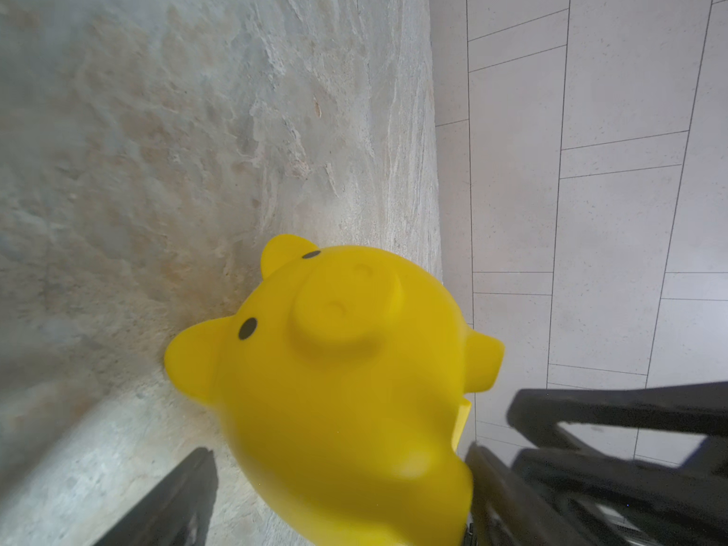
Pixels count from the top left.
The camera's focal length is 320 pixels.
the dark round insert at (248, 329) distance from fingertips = 4.8 centimetres.
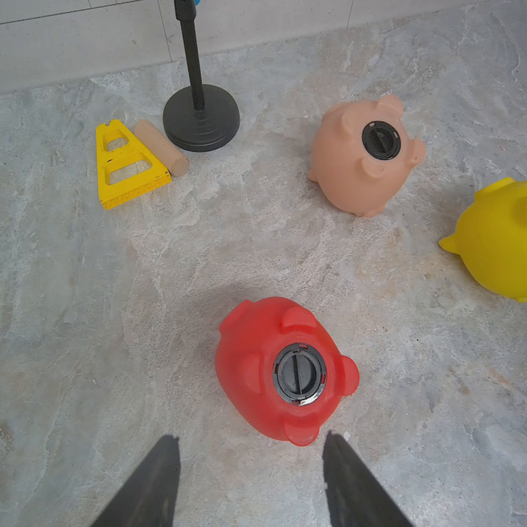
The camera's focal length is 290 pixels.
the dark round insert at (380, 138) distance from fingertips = 31.9 centimetres.
